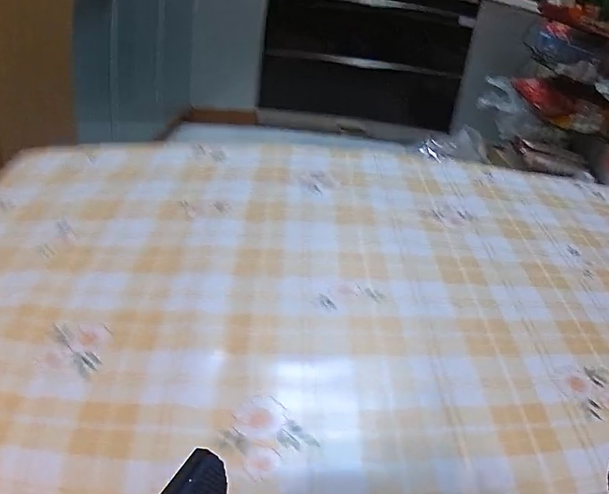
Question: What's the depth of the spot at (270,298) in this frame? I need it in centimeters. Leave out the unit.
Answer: 43.8

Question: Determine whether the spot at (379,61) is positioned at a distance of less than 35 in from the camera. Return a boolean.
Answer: False

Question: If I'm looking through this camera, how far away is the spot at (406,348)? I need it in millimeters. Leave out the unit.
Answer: 391

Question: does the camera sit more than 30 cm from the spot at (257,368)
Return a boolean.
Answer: True

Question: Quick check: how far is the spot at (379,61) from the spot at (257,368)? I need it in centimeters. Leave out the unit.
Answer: 191.3

